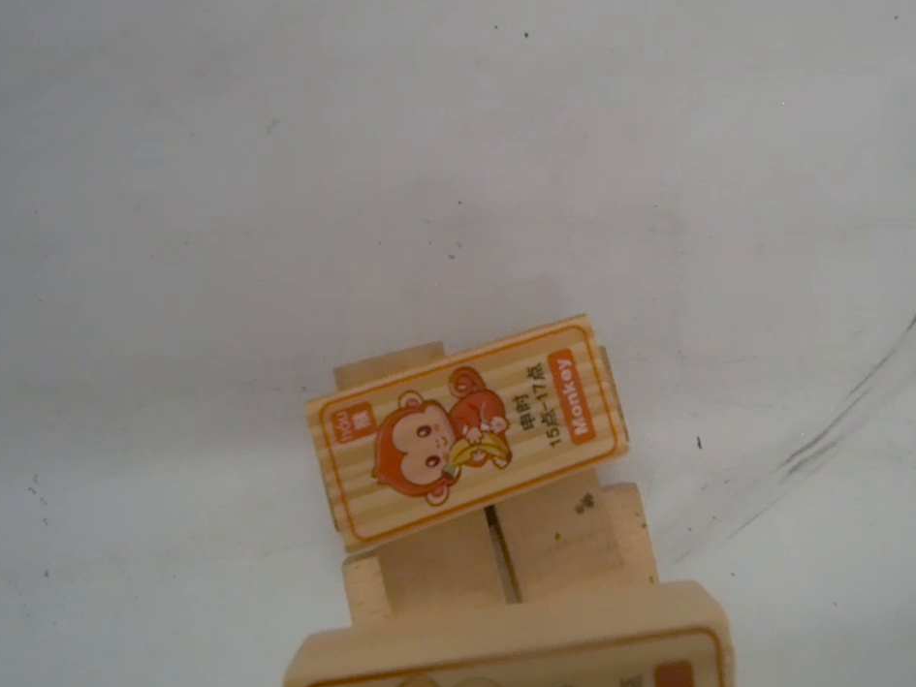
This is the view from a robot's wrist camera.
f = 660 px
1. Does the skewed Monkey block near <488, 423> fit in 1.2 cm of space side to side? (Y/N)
N
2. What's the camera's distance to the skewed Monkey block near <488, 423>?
About 13.0 cm
